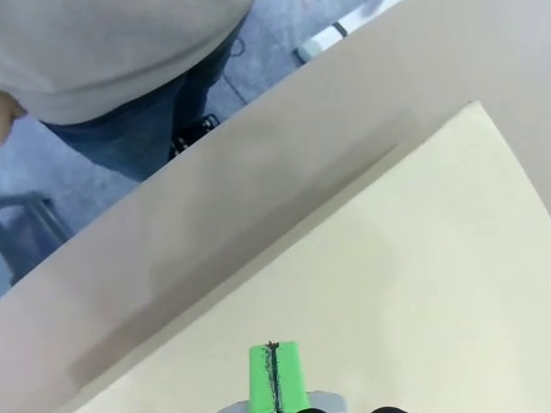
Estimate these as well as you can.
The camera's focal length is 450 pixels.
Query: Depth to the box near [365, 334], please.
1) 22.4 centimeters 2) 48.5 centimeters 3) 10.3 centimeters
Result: 1) 22.4 centimeters
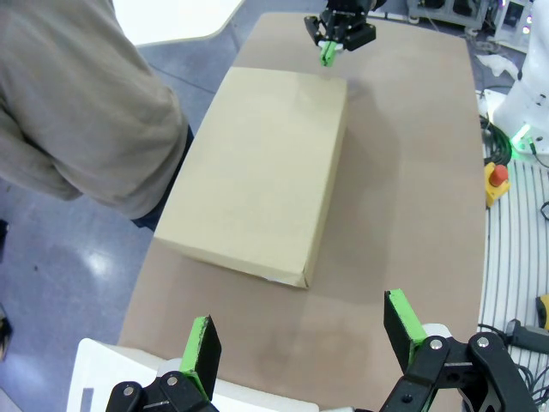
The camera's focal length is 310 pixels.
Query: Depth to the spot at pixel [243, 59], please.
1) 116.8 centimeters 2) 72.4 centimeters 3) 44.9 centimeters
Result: 2) 72.4 centimeters
